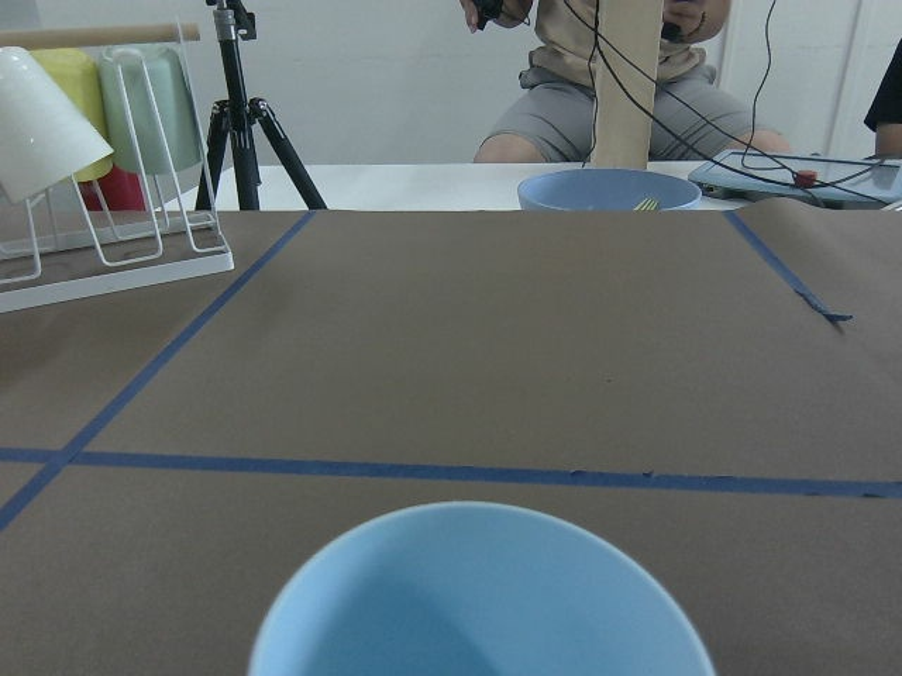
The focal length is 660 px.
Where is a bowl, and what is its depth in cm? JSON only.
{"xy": [587, 189], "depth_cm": 79.9}
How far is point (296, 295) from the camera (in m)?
0.470
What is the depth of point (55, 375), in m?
0.377
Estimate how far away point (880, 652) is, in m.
0.203
